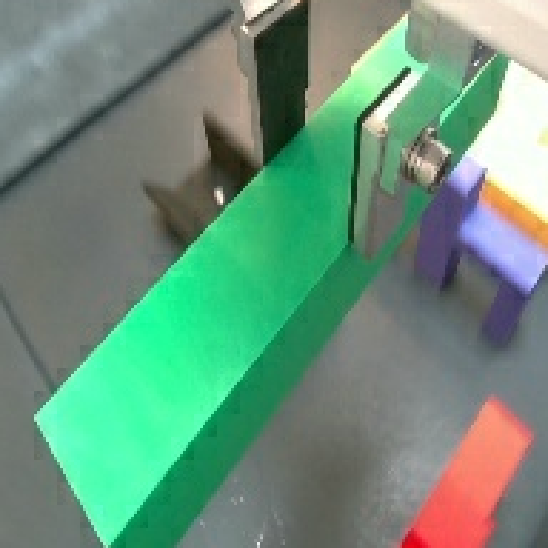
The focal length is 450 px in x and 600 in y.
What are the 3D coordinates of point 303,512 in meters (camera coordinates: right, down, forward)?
(0.023, 0.133, 0.328)

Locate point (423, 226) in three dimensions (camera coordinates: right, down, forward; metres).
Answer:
(0.127, -0.030, 0.369)

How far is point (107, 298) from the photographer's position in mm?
430

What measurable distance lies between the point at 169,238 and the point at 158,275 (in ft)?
0.11

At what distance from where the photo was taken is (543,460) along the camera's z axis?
0.32 metres

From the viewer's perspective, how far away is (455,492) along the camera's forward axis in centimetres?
23.0

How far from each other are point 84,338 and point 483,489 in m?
0.34

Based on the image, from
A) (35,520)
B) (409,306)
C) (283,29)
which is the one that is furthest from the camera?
(409,306)

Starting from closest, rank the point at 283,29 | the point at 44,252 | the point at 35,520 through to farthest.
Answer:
the point at 283,29 < the point at 35,520 < the point at 44,252

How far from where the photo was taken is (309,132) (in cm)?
15.2

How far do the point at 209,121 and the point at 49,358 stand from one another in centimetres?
22.5

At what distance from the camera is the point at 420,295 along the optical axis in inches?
15.59

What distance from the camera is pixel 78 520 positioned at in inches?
12.47

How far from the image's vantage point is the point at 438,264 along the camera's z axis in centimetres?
37.6

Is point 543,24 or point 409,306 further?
point 409,306

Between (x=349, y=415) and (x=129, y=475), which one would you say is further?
(x=349, y=415)

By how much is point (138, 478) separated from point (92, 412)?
0.02m

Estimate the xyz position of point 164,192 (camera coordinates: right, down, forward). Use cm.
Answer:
(-10.8, -6.0, 44.8)

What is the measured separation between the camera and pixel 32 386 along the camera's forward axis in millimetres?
379

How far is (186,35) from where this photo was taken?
58.5 centimetres

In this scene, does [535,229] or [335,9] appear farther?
[335,9]

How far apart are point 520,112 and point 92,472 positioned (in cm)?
43.5

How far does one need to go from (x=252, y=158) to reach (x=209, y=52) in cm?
21.6
